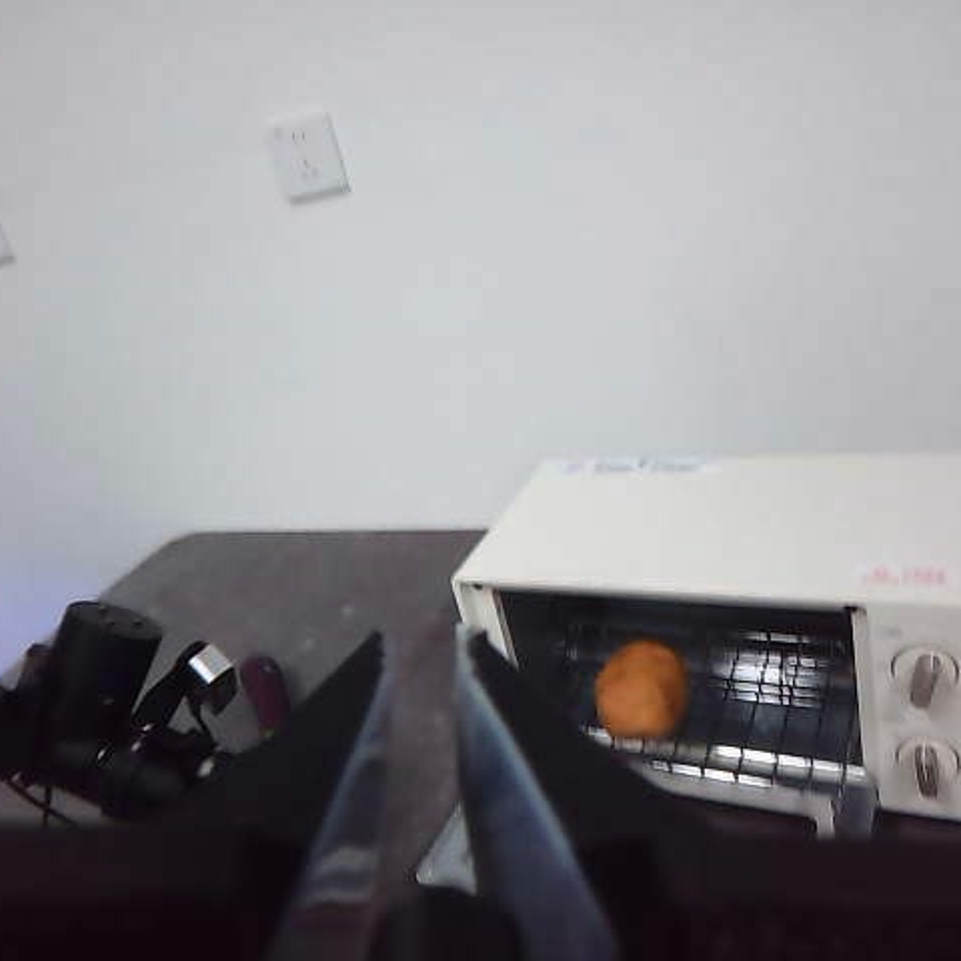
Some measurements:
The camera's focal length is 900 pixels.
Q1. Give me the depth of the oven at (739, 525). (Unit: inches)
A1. about 26.6 in

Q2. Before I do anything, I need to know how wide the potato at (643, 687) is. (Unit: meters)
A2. about 0.069 m

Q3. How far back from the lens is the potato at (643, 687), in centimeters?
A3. about 67.8 cm

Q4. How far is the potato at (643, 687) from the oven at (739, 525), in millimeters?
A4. about 141 mm

